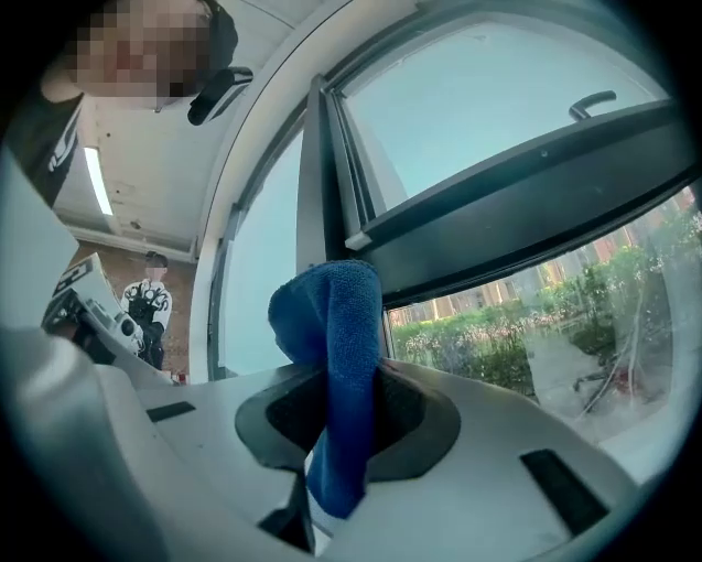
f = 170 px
What is the true 3D distance from the spot at pixel (488, 282) to the blue cloth @ (339, 331)?
Options: 102.4 cm | 23.5 cm | 49.0 cm
23.5 cm
Next, the distance between the spot at pixel (401, 258) and the spot at pixel (357, 289).
Options: 26.2 cm | 12.4 cm | 55.4 cm | 117.2 cm
12.4 cm
Which has the larger distance to the camera, the spot at pixel (401, 258) or the blue cloth @ (339, 331)?
Options: the blue cloth @ (339, 331) | the spot at pixel (401, 258)
the spot at pixel (401, 258)
From where this photo was taken, how far away is the spot at pixel (388, 317)?
Options: 30.2 cm | 19.1 cm
30.2 cm
Measured from the camera, is the spot at pixel (203, 305) farther than the spot at pixel (488, 282)?
Options: No | Yes
Yes
the depth at the spot at pixel (357, 289)?
Options: 9.8 cm | 4.5 cm
9.8 cm
